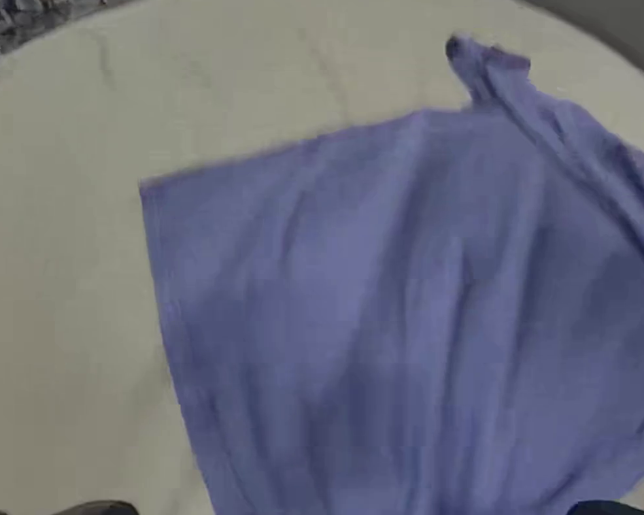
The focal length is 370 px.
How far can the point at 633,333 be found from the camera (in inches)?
9.13

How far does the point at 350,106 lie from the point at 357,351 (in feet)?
0.915

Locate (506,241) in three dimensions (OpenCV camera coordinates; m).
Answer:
(0.147, -0.017, 0.276)

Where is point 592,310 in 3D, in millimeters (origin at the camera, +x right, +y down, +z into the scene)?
(215, 34, 244)

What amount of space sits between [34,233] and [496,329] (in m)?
0.398

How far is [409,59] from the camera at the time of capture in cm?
49.0

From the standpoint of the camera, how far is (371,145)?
0.341 metres

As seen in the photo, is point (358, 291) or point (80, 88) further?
point (80, 88)

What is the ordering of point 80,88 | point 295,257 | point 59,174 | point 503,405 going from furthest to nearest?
point 80,88
point 59,174
point 295,257
point 503,405

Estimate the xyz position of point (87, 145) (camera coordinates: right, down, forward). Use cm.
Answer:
(-26.6, -13.7, 36.7)

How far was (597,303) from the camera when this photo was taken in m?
0.248

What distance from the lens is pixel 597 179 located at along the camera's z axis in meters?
0.331

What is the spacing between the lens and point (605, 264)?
0.270 m

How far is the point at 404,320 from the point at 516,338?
82mm

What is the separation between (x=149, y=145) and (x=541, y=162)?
0.407 metres

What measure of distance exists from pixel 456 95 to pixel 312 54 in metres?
0.208

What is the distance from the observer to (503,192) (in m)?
0.312

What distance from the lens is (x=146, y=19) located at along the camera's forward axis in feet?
2.314

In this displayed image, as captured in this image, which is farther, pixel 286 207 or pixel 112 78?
pixel 112 78

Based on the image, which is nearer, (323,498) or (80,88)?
(323,498)

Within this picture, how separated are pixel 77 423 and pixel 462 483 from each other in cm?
23.7

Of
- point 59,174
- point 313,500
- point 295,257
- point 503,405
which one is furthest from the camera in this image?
point 59,174

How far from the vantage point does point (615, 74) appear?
24.99 inches
